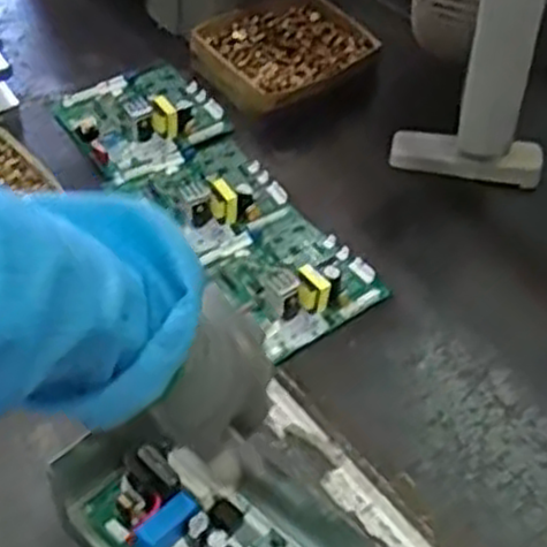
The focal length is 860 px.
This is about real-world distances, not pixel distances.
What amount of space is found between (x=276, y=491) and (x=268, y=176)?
36.9cm

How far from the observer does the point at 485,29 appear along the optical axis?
0.78m

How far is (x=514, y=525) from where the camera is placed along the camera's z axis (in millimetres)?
633

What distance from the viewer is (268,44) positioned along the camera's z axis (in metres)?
0.99

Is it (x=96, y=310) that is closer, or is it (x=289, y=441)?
(x=96, y=310)

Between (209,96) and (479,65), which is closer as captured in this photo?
(479,65)

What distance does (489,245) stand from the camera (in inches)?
33.64

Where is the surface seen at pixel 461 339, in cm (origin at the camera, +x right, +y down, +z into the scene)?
(16.0, 5.7, 75.2)

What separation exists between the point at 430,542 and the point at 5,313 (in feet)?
1.32

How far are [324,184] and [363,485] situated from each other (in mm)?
398

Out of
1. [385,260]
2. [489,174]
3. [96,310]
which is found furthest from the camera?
[489,174]

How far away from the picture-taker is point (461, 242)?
85.3cm

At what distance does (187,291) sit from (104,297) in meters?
0.05

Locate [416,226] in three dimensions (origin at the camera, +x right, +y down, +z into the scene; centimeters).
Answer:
(13.8, -4.5, 85.4)

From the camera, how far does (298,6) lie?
1.04 m

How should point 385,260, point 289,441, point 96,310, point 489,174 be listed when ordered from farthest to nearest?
point 489,174, point 385,260, point 289,441, point 96,310

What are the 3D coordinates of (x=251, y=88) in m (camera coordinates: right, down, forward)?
(-0.024, -0.196, 0.924)

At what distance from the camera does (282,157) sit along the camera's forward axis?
0.91 metres

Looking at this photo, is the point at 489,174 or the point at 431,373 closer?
the point at 431,373

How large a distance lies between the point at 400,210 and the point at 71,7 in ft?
1.68

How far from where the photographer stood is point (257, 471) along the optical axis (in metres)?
0.60

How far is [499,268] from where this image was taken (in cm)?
83.4

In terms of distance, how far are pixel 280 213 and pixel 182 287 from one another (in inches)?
15.85
